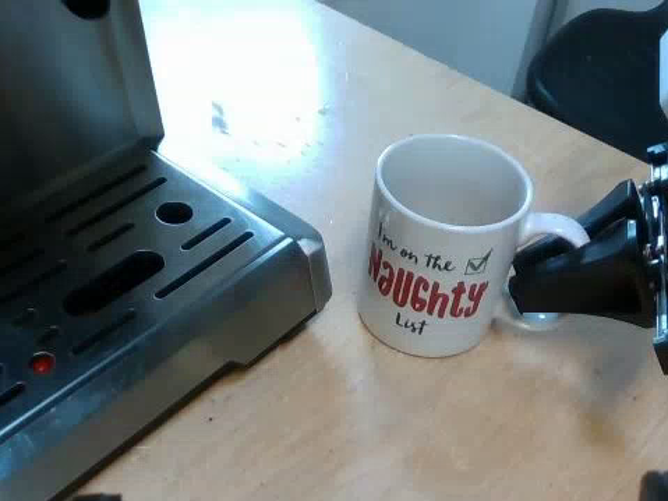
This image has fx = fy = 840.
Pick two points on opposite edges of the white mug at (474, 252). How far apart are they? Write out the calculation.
True size ≈ 11.2 cm
Edge pixels: (461, 351), (490, 144)
Size in the image = √((490 − 461)² + (351 − 144)²) = 209 px
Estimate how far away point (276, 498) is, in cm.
40.0
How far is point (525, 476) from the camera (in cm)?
42.6
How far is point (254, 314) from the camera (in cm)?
42.3
